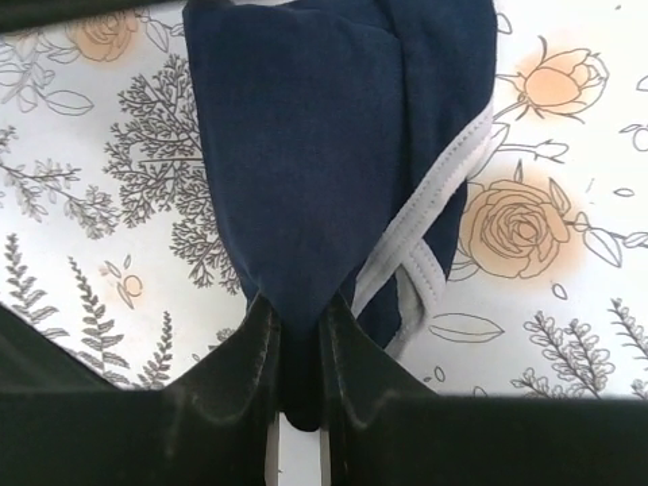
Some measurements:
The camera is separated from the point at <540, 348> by 14.5 centimetres.
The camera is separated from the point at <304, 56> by 12.8 centimetres.
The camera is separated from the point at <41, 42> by 18.1 centimetres.
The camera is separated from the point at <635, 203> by 13.4 centimetres.
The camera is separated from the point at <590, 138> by 13.5 centimetres.
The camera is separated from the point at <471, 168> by 14.1 centimetres.
